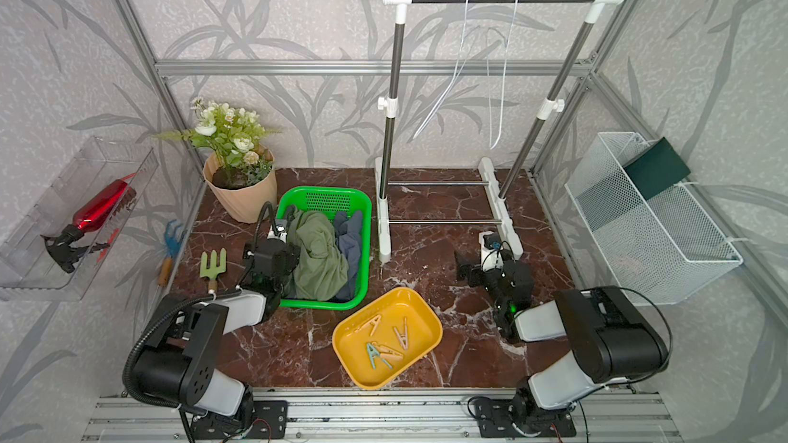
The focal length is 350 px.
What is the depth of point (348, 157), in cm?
124.8
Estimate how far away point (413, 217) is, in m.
1.11
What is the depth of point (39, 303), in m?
0.64
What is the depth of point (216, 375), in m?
0.55
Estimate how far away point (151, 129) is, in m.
0.99
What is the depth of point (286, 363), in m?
0.83
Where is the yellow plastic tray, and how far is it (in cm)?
(388, 333), 86.4 cm
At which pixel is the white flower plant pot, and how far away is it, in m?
(239, 165), 0.995 m
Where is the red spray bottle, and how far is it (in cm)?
(105, 205), 67.8 cm
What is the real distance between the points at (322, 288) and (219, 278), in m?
0.32
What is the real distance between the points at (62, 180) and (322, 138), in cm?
69.6
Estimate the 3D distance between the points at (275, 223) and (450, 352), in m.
0.52
